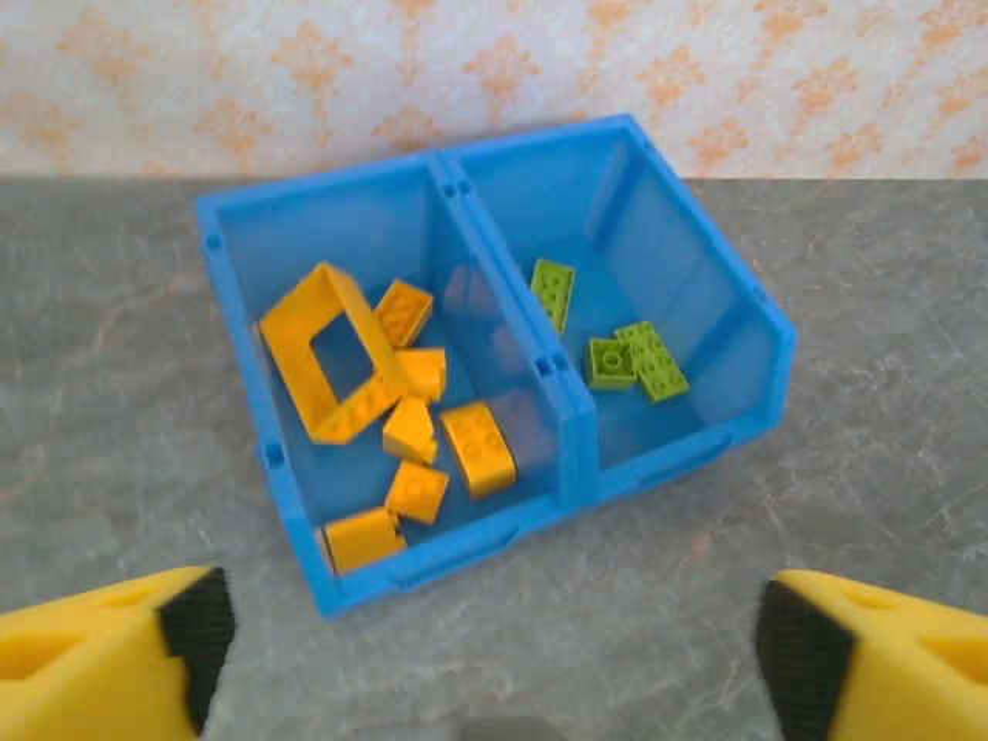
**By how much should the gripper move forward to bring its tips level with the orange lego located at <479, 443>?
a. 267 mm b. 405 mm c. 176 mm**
a

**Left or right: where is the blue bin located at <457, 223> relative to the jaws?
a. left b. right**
a

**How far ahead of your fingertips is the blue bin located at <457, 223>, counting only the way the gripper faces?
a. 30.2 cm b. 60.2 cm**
a

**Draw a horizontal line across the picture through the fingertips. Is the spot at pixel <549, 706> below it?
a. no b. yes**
b

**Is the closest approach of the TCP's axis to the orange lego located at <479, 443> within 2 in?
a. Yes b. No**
b

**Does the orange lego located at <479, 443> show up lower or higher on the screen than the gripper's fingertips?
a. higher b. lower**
a

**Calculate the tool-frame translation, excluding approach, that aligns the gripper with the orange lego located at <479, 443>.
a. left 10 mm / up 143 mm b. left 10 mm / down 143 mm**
b

